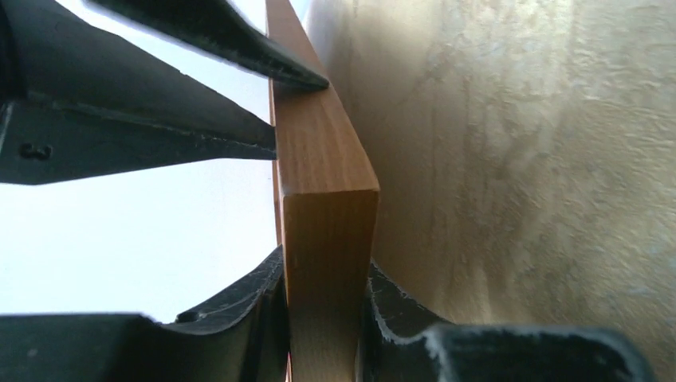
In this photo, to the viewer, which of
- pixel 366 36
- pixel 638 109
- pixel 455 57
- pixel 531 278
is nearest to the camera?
pixel 638 109

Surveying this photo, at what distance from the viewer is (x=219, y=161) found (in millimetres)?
698

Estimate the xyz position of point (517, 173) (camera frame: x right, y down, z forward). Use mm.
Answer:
(62, -7, 121)

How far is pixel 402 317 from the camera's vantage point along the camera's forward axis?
0.239 feet

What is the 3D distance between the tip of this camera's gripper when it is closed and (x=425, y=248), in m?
0.057

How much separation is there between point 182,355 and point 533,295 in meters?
0.110

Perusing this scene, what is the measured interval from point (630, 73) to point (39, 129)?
0.141 meters

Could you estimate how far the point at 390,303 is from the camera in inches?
3.27

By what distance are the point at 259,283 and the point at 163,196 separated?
65.0cm

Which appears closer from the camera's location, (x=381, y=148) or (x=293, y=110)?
(x=293, y=110)

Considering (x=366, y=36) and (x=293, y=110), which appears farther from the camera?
(x=366, y=36)

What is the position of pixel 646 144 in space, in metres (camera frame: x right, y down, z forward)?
(0.075, -0.012, 0.084)

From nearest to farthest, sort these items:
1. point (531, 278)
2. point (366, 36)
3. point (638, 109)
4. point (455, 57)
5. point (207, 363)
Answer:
point (207, 363) → point (638, 109) → point (531, 278) → point (455, 57) → point (366, 36)

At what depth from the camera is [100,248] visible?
616 millimetres

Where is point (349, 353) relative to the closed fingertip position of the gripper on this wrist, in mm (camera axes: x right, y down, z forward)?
(10, 25, -43)

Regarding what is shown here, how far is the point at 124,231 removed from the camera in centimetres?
63.1

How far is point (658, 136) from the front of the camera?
3.20 inches

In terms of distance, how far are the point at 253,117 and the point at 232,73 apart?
49.2 cm

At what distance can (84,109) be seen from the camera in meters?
0.076

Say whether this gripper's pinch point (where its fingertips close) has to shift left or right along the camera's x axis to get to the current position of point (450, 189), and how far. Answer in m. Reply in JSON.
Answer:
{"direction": "right", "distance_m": 0.057}

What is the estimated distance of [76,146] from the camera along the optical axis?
3.13 inches

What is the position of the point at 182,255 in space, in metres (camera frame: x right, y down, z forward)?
(-0.313, 0.120, 0.660)

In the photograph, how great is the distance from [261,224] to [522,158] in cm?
64.4

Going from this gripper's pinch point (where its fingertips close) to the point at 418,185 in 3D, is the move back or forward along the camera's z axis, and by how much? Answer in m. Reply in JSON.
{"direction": "forward", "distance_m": 0.035}

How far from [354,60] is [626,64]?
21.8 centimetres

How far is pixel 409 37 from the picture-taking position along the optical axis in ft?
0.643

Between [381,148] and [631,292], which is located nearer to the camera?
[631,292]
